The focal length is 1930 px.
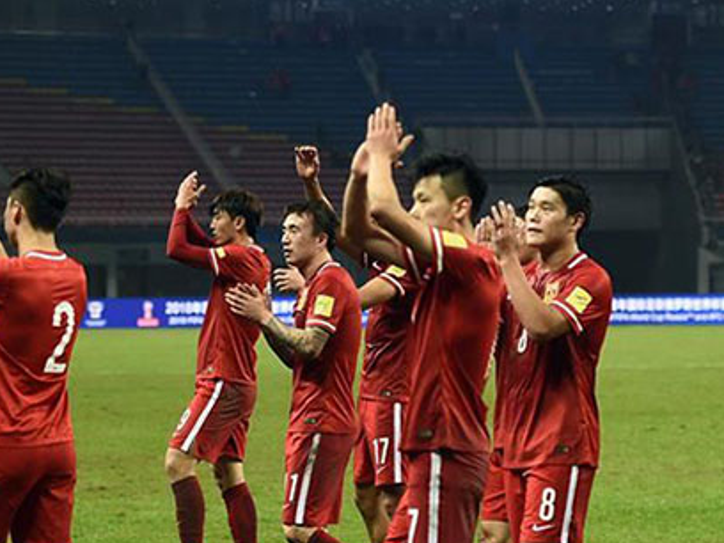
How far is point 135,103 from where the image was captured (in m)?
62.9

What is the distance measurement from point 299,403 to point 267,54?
55.1 metres

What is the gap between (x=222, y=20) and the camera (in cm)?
6725

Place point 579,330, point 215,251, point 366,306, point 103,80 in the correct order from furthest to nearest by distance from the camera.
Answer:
point 103,80, point 215,251, point 366,306, point 579,330

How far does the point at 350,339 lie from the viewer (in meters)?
11.8

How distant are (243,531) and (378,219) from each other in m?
5.89

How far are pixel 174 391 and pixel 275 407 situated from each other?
302 cm

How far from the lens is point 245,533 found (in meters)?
13.4

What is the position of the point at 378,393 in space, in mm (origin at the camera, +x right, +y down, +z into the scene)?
(103, 743, 11807)

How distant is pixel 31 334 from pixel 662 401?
19.5 m

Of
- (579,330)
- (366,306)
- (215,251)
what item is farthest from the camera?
(215,251)

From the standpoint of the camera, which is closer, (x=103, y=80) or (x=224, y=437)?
(x=224, y=437)

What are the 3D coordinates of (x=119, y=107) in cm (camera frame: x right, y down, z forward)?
(-778, -528, 6262)

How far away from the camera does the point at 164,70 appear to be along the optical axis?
212ft

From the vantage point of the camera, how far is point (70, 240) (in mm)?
54941

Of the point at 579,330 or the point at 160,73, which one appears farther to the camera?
the point at 160,73

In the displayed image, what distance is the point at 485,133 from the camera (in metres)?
61.8

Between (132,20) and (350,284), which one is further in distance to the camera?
(132,20)

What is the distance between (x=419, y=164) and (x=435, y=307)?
26.8 inches

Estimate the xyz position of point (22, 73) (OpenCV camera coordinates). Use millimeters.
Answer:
(-10993, -6403, 63172)

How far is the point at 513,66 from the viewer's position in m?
66.4

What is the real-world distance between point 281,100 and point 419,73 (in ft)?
16.5

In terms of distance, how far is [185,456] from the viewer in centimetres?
1337
